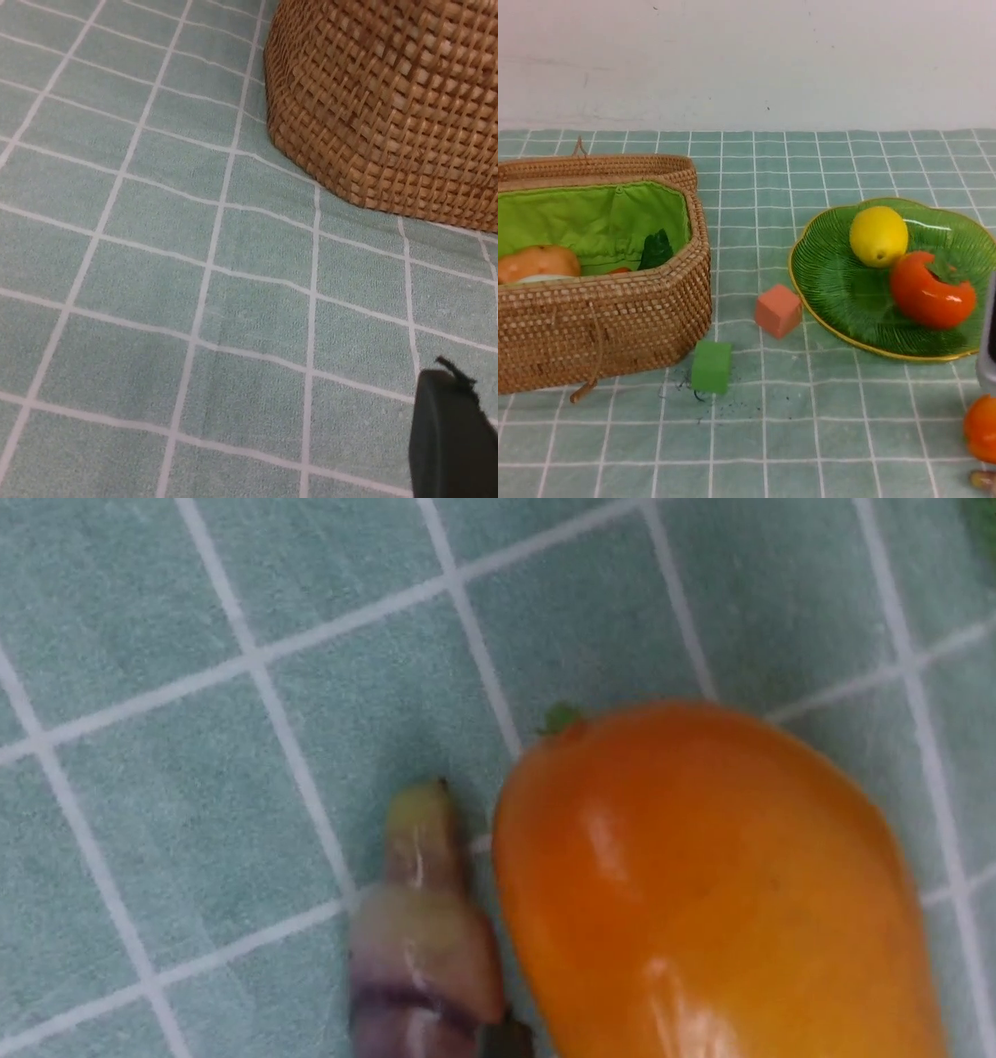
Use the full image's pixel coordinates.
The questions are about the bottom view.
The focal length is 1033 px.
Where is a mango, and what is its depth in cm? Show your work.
Position in the image: (706, 934)
Edge pixels: (547, 1025), (925, 949)
Size in pixels = √((925 - 547)² + (1025 - 949)²) = 386 px
True size ≈ 6.1 cm
Distance = focal length × true size / size in pixels = 1033 × 6.1 / 386 = 16.3 cm
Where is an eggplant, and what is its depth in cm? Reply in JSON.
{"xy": [421, 992], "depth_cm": 16.9}
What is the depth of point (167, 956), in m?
0.188
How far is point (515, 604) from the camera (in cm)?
19.5
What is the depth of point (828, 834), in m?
0.155
